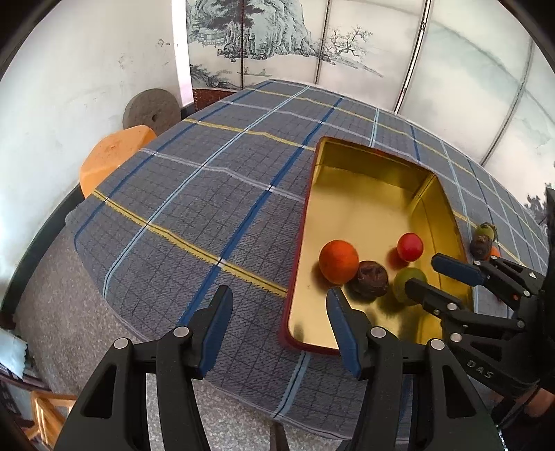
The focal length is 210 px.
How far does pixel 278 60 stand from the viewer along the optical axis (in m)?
0.914

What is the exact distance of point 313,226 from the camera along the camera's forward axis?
0.222 metres

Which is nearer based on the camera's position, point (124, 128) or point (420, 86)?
point (420, 86)

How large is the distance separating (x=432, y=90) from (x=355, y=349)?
99.1cm

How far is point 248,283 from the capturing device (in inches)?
7.22

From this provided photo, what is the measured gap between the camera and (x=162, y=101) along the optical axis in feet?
3.626

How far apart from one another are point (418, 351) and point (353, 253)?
0.110m

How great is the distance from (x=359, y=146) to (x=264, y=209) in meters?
0.146

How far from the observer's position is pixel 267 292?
0.181m

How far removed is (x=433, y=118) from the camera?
2.067 ft

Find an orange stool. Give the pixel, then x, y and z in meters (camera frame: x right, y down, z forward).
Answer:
(111, 156), at (-0.575, -0.270, 0.530)

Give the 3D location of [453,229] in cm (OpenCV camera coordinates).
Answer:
(19.9, -0.7, 18.1)

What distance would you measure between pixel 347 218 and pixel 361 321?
165 mm

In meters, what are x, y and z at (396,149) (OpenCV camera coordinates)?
(0.229, -0.165, 0.343)

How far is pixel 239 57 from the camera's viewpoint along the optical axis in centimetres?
96.8

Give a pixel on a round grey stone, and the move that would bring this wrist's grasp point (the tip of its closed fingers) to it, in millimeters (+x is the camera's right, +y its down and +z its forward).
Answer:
(151, 111), offset (-864, -875, 950)

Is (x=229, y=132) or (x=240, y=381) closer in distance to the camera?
(x=240, y=381)

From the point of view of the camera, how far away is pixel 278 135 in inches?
12.66

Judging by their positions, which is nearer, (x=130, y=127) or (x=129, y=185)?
(x=129, y=185)
